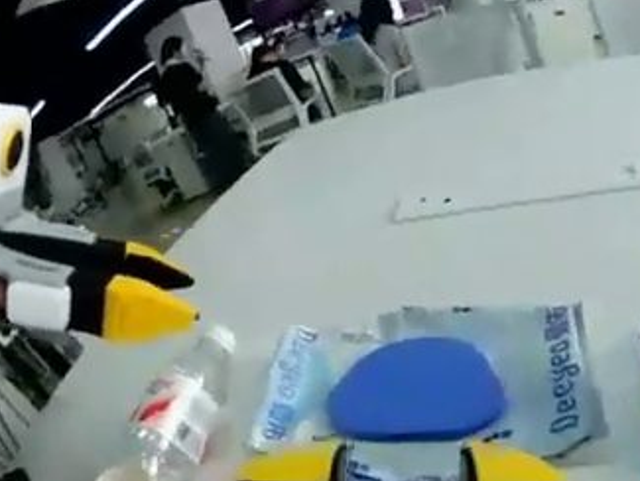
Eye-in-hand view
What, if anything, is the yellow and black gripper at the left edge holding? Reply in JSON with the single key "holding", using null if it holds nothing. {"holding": null}
I'm checking: the table near (576,241) further than 46 cm from the camera? no
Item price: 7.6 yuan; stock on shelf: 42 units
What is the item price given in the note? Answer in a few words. 7.6 yuan
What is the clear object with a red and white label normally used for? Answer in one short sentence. It is normally used for holding a drink.
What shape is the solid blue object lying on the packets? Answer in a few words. A rounded oval
